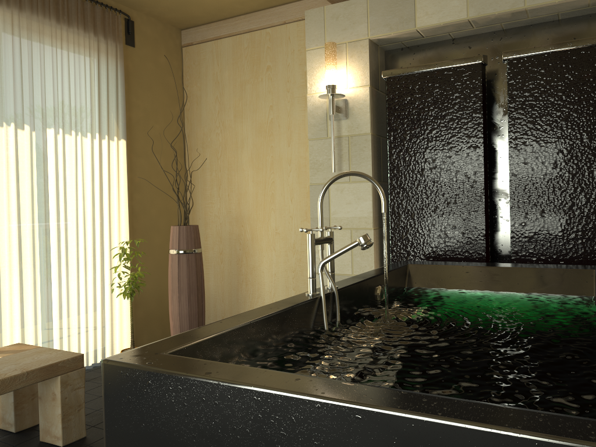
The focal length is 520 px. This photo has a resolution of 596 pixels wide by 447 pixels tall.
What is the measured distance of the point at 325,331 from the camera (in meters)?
1.81

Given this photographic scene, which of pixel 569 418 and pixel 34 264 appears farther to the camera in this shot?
pixel 34 264

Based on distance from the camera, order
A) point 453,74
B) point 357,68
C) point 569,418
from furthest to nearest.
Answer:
1. point 357,68
2. point 453,74
3. point 569,418

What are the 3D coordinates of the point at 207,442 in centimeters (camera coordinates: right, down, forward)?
(-18, 44, 100)

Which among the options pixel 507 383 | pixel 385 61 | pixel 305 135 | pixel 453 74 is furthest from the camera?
pixel 305 135

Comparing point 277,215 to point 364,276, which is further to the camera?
point 277,215

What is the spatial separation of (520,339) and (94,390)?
2.54 m

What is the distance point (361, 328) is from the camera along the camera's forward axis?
6.01ft

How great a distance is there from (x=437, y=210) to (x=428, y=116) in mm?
583

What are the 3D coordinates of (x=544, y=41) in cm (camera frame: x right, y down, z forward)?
(149, -105, 311)

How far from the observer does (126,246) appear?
3.89m

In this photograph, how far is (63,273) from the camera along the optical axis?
3434 mm

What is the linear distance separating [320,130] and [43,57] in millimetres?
1849

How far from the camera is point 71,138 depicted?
348 cm

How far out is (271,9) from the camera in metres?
4.06

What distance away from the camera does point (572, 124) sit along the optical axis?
9.19 feet

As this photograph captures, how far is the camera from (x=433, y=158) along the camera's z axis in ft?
10.4

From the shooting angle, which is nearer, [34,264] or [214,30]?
[34,264]

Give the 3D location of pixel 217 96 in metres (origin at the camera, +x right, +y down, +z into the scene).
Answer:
(-0.68, -1.00, 4.35)

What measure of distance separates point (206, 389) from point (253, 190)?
3.25 meters

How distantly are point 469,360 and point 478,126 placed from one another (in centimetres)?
194

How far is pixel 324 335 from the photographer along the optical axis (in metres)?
1.75

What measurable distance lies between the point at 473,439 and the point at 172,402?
59 cm
